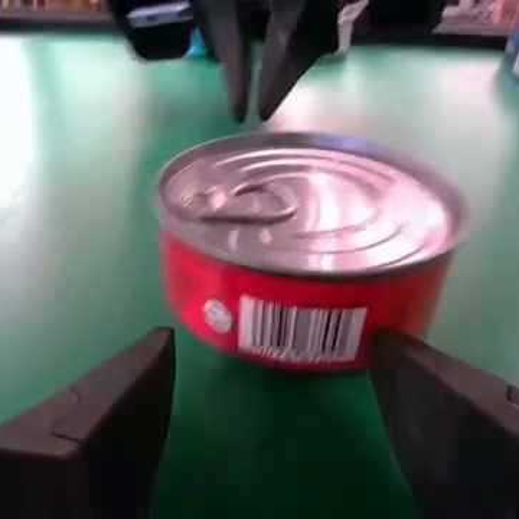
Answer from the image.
Edge to edge, the red-labelled can at pixel <307, 247> spans 6.7 cm.
